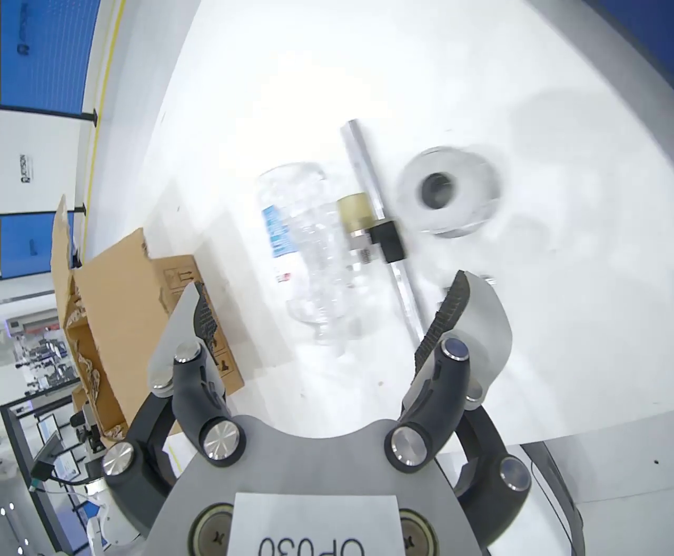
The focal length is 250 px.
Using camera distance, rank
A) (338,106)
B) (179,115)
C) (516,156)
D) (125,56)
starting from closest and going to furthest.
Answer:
(516,156), (338,106), (179,115), (125,56)

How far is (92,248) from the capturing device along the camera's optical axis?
3149 millimetres

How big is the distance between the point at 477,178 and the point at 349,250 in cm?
12.6

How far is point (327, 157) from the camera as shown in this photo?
0.771ft

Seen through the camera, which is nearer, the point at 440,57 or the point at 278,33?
the point at 440,57

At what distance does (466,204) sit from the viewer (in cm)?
12.4

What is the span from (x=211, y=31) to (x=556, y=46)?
1.208ft

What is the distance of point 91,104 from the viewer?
2.300 meters

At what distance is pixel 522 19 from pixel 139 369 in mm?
451

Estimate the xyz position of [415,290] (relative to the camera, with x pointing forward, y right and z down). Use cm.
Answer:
(21.1, 7.5, 1.7)

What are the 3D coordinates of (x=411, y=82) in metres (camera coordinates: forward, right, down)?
(0.182, 0.065, -0.143)

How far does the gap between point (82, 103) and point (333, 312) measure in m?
3.534

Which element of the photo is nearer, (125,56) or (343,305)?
(343,305)

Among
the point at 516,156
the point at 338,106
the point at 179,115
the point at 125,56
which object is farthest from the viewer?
the point at 125,56

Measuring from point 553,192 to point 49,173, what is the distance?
416.7 cm

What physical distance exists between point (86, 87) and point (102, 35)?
516mm

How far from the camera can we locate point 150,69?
5.302 ft

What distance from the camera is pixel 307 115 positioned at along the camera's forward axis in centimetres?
24.0

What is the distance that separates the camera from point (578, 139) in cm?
13.5

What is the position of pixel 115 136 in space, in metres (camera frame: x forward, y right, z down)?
(2.131, -1.869, -1.200)

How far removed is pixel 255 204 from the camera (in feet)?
1.003

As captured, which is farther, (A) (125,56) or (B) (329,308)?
(A) (125,56)

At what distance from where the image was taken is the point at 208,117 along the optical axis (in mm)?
328
